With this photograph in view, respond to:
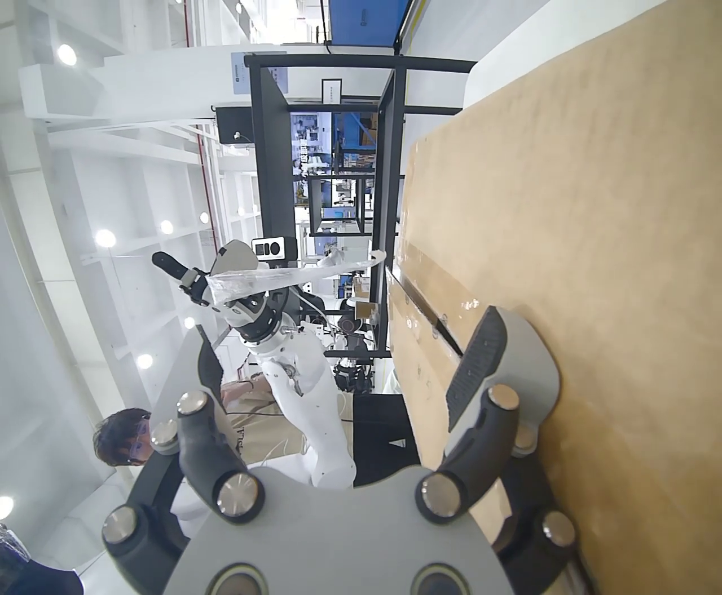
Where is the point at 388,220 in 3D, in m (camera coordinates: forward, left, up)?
(0.697, -0.088, 0.183)

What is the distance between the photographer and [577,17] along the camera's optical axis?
232 mm

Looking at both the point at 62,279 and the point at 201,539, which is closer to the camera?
the point at 201,539

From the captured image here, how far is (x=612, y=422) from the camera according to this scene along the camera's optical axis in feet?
0.21

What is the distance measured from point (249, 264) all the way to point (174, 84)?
379.6cm

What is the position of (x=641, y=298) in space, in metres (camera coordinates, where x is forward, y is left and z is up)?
(0.059, -0.067, -0.001)

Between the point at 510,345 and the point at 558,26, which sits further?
the point at 558,26

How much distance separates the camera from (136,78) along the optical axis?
8.796 feet

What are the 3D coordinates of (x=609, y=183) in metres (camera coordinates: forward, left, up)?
(0.066, -0.067, 0.029)

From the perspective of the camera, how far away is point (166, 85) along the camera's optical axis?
275.1 centimetres

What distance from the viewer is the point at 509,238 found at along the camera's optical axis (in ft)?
0.35

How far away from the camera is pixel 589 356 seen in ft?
0.24

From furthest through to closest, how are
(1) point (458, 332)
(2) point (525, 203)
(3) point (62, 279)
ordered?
1. (3) point (62, 279)
2. (1) point (458, 332)
3. (2) point (525, 203)

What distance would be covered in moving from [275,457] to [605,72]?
80.5cm

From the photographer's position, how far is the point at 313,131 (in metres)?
3.11

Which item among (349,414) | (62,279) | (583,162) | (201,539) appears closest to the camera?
(201,539)

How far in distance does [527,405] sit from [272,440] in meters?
0.77

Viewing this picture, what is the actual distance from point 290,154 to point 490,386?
96.0 cm

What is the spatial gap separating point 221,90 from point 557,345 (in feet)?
12.73

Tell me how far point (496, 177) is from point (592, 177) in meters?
0.05

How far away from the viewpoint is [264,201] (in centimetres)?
68.0

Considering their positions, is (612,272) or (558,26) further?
(558,26)

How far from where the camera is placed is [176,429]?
7.4cm
